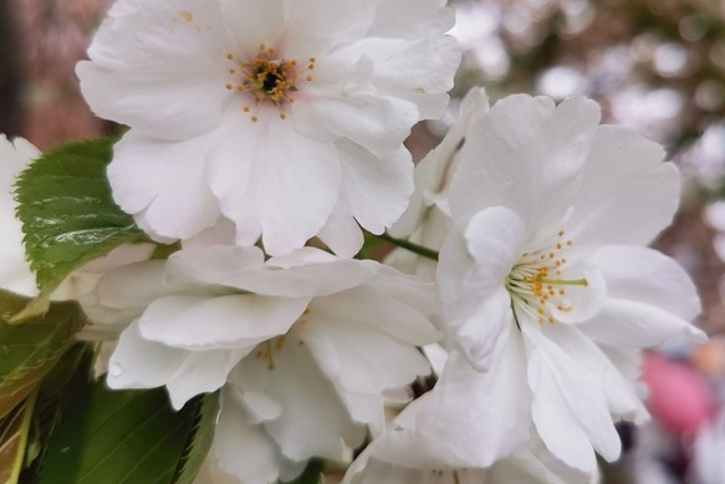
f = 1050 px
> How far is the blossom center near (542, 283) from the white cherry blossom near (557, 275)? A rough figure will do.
3 millimetres
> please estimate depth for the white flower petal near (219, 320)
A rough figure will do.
118 millimetres
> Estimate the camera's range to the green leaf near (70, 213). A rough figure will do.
124 millimetres
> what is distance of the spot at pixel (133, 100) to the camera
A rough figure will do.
119 millimetres
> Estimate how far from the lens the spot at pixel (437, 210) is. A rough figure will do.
137 millimetres
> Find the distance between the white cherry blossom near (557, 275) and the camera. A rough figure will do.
134 millimetres
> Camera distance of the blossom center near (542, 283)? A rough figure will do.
132 millimetres
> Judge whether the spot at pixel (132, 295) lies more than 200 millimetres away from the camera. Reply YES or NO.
NO
